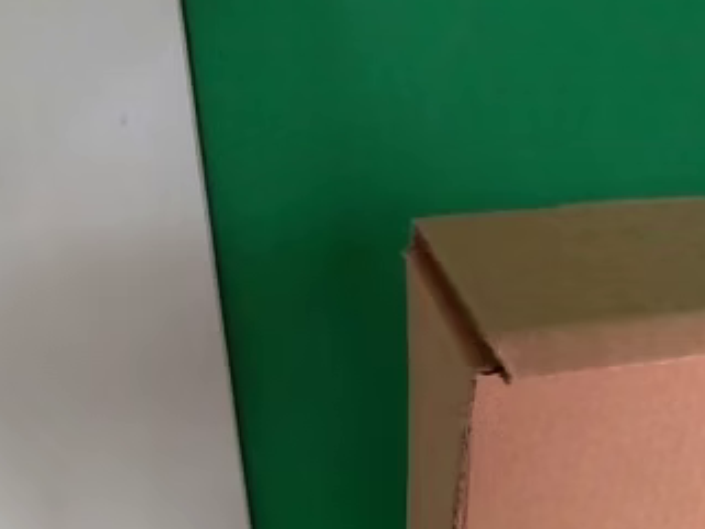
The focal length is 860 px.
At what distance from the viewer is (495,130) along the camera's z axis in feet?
0.934

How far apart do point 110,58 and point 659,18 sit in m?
0.179

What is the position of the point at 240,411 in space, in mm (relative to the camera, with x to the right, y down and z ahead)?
(-34, 45, 262)

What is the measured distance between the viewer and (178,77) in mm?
276

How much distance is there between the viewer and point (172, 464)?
25.8 cm

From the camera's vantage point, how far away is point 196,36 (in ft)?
0.913

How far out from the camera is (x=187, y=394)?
0.858 ft

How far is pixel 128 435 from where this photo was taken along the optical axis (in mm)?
258

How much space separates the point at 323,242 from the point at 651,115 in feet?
0.386

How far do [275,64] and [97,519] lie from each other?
0.151 m

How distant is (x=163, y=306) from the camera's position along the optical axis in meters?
0.265

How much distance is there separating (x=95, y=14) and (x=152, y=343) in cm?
10.3

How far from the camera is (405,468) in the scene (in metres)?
0.265

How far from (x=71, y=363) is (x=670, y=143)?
0.675 feet

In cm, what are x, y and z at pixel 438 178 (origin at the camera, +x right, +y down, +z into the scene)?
(2.7, -2.7, 28.0)

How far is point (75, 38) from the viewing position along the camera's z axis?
0.899 feet

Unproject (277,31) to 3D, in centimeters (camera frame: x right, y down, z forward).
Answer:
(-2.3, -7.2, 28.2)

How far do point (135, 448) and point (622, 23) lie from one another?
0.688 feet
